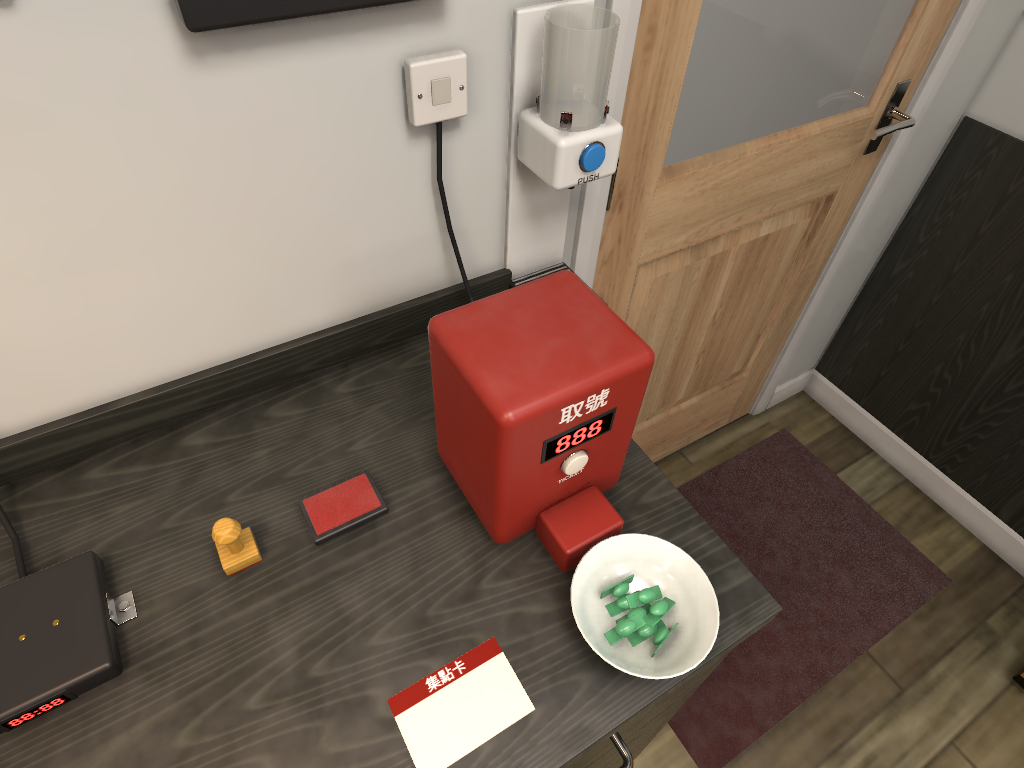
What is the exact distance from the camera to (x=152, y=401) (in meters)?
0.769

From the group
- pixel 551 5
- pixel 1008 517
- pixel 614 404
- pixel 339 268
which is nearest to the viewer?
pixel 614 404

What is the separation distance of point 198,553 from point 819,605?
5.001 feet

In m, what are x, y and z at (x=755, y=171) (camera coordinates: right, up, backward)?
(0.456, 0.398, -1.156)

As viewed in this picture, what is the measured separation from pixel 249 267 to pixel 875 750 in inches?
64.06

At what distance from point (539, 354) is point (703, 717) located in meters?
1.226

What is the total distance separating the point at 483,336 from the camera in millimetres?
598

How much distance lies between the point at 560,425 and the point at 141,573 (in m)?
0.489

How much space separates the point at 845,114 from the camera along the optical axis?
120.7 centimetres

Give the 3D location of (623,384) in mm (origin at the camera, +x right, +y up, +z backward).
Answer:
(108, 0, -596)

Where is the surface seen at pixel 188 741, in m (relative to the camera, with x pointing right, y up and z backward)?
(-0.299, -0.330, -0.570)

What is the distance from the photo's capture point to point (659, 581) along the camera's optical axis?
0.679 meters

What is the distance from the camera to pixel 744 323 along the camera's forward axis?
5.172ft

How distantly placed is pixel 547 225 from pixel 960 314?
4.189 feet

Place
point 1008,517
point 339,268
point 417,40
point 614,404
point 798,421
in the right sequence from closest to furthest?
point 614,404 < point 417,40 < point 339,268 < point 1008,517 < point 798,421

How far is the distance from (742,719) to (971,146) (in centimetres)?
142.7

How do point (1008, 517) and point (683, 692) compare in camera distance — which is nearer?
point (683, 692)

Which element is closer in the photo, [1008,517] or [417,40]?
[417,40]

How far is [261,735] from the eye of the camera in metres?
0.575

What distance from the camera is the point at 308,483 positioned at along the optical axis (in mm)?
758

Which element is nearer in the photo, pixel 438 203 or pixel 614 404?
pixel 614 404

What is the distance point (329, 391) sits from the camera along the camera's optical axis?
0.858m

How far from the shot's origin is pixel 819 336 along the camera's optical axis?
1904 millimetres
